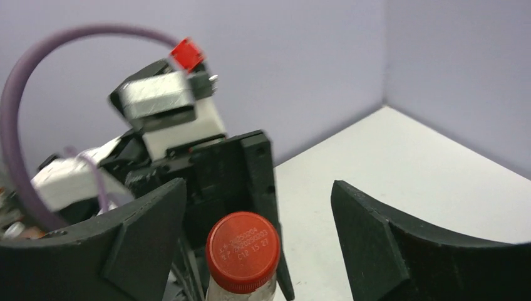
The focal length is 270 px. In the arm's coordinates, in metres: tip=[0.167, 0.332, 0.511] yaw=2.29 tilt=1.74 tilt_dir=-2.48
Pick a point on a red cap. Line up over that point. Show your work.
Red cap: pixel (244, 239)
Where the gripper would land: below the image
Offset right in the image ≈ -0.011 m
Offset up in the image ≈ -0.023 m (measured parallel to the ground, though from here the point appears above the landing spot)
Image right, in the arm's axes = (cos(yaw), sin(yaw)) = (cos(2.29), sin(2.29)) = (-0.659, 0.752)
Image up, in the arm's axes = (-sin(yaw), cos(yaw)) = (-0.752, -0.659)
Move = offset right · image right + offset up · image up = -0.011 · (-0.659, 0.752) + (-0.023) · (-0.752, -0.659) = (0.025, 0.007) m
New position = tip + move = (0.167, 0.332) + (0.025, 0.007) = (0.192, 0.339) m
Length of the move = √(0.025² + 0.007²) = 0.026 m
Lined up already (within 0.02 m)? 0.026 ≥ 0.02, so no
